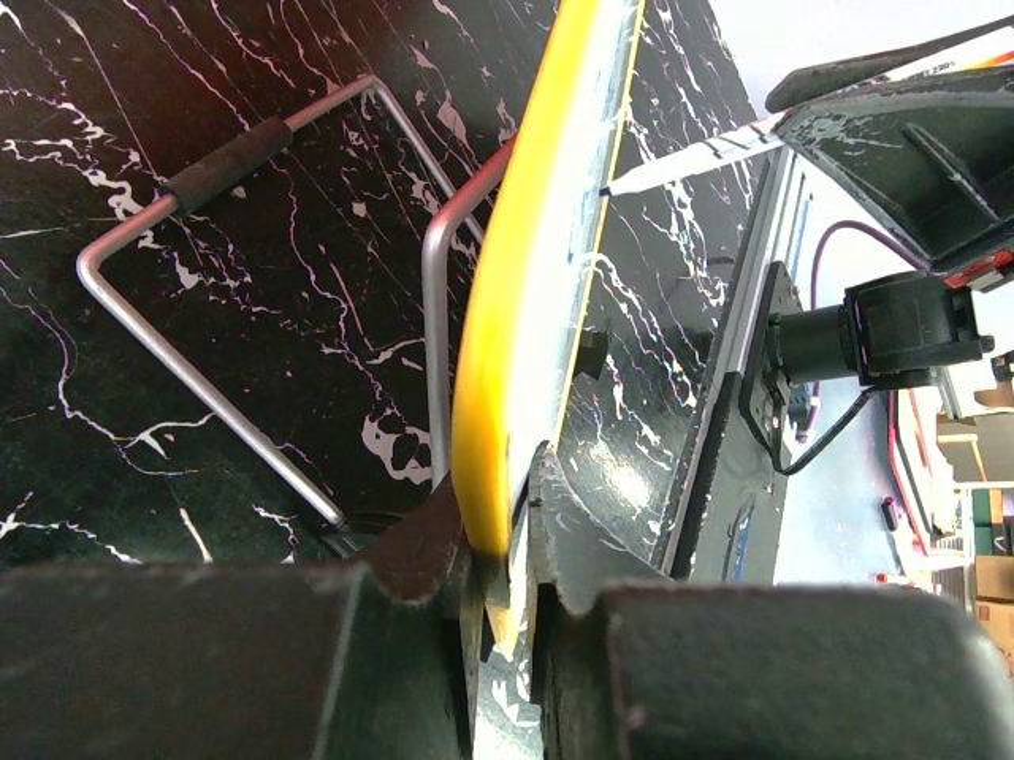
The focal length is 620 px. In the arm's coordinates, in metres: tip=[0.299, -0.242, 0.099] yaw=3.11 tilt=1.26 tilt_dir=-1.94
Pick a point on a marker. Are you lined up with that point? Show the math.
Marker: at (987, 51)
Going straight down, the gripper lands at: (308, 487)
Gap right in the image ≈ 0.102 m
Gap up in the image ≈ 0.126 m
Image right, in the arm's axes = (cos(yaw), sin(yaw)) = (cos(3.11), sin(3.11)) = (-1.000, 0.032)
Image up, in the arm's axes = (-sin(yaw), cos(yaw)) = (-0.032, -1.000)
Move = gap right × image right + gap up × image up = 0.102 × (-1.000, 0.032) + 0.126 × (-0.032, -1.000) = (-0.106, -0.123) m
New position = tip + move = (0.299, -0.242) + (-0.106, -0.123) = (0.193, -0.365) m
Distance to move = √((-0.106)² + (-0.123)²) = 0.162 m
Lined up (within 0.02 m)? 0.162 ≥ 0.02, so no
